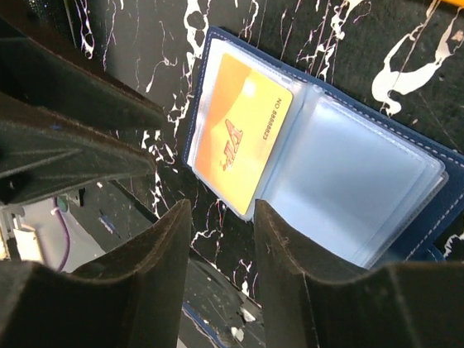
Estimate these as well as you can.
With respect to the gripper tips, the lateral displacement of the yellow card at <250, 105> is 0.015 metres right.
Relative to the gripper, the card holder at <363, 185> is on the right.
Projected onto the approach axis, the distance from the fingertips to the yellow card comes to 0.061 metres.
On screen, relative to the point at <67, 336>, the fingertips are higher.
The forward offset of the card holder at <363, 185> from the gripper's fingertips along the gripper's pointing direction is 0.006 metres.
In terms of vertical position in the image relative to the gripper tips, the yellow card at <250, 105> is further up.
